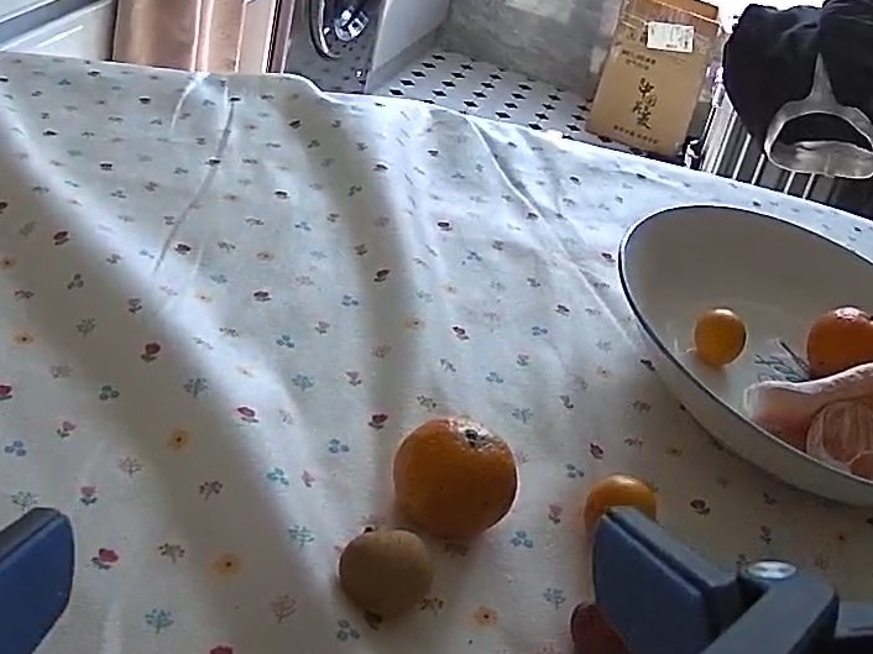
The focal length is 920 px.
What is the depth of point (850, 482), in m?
0.29
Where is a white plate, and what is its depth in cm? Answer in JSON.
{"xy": [668, 245], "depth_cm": 41.9}
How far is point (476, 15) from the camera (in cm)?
285.0
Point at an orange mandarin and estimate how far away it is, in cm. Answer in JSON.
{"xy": [454, 476], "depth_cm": 27.8}
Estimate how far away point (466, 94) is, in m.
2.60
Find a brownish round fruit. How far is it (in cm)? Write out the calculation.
Location: (383, 570)
Endpoints: (339, 577), (433, 573)
Size in the image = √((433 − 339)² + (577 − 573)²) = 94 px
True size ≈ 2.7 cm
Depth = focal length × true size ÷ size in the image = 920 × 2.7 ÷ 94 = 26.4 cm
